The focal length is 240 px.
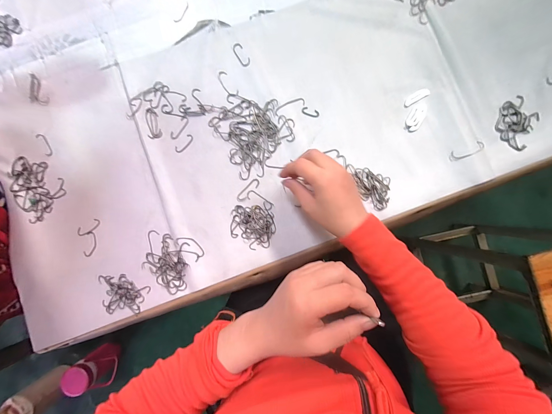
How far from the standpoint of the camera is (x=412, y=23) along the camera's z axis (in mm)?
382

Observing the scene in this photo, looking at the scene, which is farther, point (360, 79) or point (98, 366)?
point (98, 366)

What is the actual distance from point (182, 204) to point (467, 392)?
40.4 cm

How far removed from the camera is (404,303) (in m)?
0.262

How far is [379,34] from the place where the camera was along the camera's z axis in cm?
38.1

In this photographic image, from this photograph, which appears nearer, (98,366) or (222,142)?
(222,142)

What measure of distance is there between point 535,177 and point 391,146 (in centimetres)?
124.2

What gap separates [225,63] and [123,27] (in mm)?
184

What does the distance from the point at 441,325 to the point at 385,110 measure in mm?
305

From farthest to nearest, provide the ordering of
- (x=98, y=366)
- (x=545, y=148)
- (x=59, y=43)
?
(x=98, y=366)
(x=59, y=43)
(x=545, y=148)

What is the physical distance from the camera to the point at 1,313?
0.382 metres

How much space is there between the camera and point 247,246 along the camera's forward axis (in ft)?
1.205

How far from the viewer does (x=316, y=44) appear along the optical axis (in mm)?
388

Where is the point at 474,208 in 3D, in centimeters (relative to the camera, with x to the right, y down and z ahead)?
(92.6, 0.7, 111.3)

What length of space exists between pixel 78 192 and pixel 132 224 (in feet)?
0.348

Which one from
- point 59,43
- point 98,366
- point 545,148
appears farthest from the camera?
point 98,366

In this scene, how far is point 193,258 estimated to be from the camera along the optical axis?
36.6 cm

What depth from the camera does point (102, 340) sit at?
1.132 m

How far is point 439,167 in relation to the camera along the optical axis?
36.8 cm

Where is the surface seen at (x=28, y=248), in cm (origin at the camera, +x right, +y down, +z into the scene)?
(-38.6, 6.5, 37.2)

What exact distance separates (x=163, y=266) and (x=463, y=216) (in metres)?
1.291

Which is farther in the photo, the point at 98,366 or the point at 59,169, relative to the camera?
the point at 98,366

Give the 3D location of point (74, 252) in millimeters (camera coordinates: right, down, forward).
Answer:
(-317, 71, 375)
